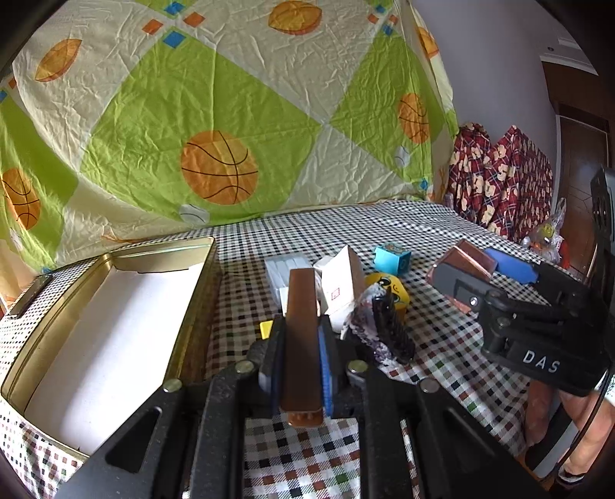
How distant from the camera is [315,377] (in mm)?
89

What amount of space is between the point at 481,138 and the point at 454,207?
0.36m

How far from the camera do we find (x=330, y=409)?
0.07 m

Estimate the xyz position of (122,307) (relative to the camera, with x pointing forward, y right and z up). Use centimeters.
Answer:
(23.1, -22.6, -5.7)

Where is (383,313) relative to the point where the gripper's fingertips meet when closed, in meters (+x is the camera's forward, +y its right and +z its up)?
(0.016, 0.055, 0.001)

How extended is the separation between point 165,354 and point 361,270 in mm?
201

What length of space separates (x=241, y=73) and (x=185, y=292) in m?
0.42

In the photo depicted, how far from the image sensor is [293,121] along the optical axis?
17.12 inches

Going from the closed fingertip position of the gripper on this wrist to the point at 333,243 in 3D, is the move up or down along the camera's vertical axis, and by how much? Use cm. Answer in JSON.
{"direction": "up", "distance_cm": 6.7}

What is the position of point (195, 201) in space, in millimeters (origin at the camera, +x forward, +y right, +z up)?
(434, -215, 124)

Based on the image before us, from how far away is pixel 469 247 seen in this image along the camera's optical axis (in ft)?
0.54

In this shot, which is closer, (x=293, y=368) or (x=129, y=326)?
(x=293, y=368)

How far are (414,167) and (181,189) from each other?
2.038 feet

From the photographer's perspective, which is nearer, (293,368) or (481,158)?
(293,368)

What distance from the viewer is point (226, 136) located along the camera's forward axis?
0.40 m

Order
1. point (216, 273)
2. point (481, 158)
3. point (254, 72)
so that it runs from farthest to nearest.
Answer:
point (481, 158)
point (254, 72)
point (216, 273)

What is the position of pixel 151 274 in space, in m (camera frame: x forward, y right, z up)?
(0.301, -0.224, -0.018)

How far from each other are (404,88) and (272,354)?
73.5 cm

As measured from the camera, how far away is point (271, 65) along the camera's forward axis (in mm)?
358

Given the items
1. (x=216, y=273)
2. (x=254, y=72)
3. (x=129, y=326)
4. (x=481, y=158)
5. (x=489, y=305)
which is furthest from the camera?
(x=481, y=158)

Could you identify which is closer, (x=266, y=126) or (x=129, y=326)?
(x=129, y=326)

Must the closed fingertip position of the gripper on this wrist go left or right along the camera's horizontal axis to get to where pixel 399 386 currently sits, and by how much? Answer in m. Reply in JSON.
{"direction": "right", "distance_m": 0.036}

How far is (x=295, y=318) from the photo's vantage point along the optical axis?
0.384 feet

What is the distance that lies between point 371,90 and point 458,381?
0.63 metres

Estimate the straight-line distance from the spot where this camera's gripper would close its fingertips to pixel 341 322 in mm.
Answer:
72

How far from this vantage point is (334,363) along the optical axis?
0.266ft

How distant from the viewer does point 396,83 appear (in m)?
0.47
